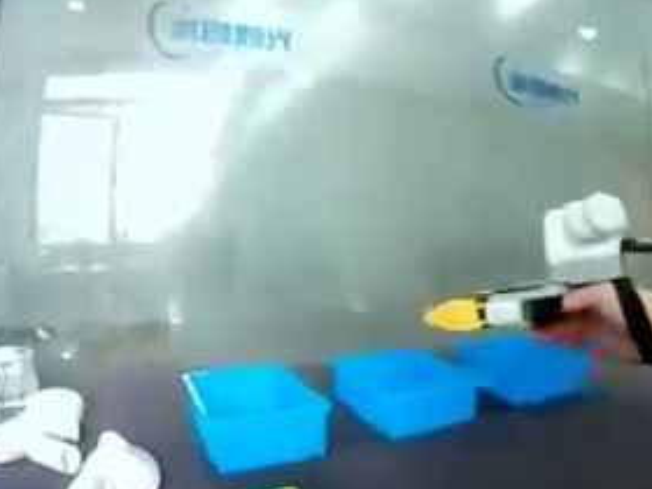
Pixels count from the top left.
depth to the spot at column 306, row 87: 77.4 centimeters
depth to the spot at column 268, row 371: 55.6 centimeters
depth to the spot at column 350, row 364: 60.3 centimeters
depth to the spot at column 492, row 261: 90.7 centimeters
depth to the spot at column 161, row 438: 47.3 centimeters
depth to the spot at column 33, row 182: 64.3 centimeters
